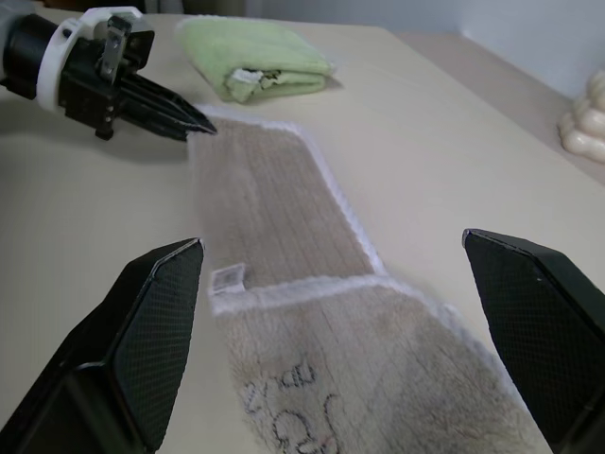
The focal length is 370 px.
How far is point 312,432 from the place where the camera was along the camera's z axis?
0.574ft

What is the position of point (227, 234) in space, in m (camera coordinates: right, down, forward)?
(-0.049, 0.005, 0.261)

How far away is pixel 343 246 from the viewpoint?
10.48 inches

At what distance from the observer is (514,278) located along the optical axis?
79mm

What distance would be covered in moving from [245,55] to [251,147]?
0.121 meters

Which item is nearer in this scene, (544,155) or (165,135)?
(165,135)

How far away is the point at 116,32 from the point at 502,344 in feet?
0.898

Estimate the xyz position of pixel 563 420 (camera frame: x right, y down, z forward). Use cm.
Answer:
(4.6, 3.3, 6.4)

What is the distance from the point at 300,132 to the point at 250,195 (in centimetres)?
11.9

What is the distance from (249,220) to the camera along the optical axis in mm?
273

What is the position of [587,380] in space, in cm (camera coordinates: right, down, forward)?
(4.7, 2.5, 6.0)

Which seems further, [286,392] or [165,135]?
[165,135]

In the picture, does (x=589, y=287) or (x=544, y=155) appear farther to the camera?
(x=544, y=155)

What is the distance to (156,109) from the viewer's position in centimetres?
29.2

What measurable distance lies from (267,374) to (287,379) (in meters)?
0.011

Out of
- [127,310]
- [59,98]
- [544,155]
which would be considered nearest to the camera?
[127,310]

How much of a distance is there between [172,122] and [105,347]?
0.912ft

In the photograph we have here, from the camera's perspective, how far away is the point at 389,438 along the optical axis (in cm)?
17.6

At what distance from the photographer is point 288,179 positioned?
1.038 feet

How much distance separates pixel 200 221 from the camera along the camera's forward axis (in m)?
0.266

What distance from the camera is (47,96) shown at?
258mm

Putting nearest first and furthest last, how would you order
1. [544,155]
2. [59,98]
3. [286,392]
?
[286,392]
[59,98]
[544,155]

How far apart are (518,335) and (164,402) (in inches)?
2.84
